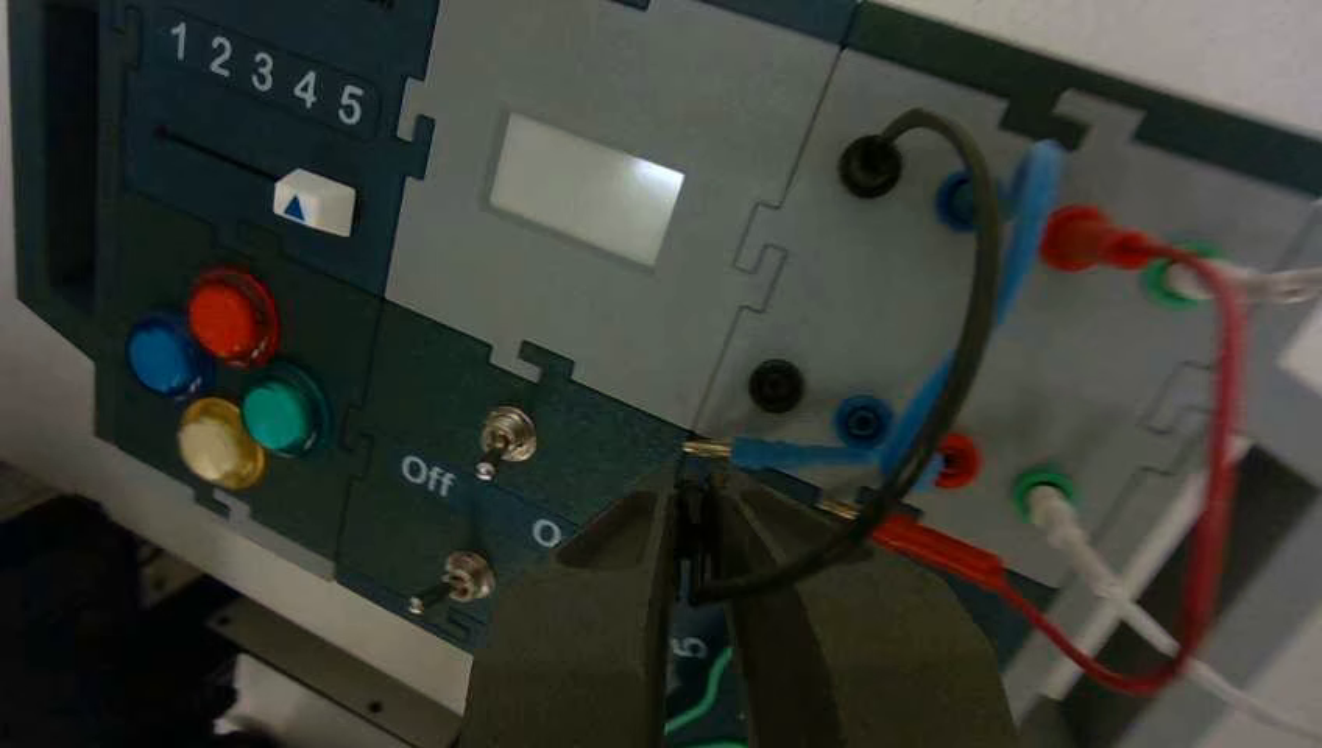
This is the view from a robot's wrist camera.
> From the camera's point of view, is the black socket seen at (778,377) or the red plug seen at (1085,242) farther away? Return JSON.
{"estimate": "black socket"}
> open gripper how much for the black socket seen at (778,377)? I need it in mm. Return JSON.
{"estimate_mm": 14}
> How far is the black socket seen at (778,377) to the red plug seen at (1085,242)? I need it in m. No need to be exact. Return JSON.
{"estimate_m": 0.07}
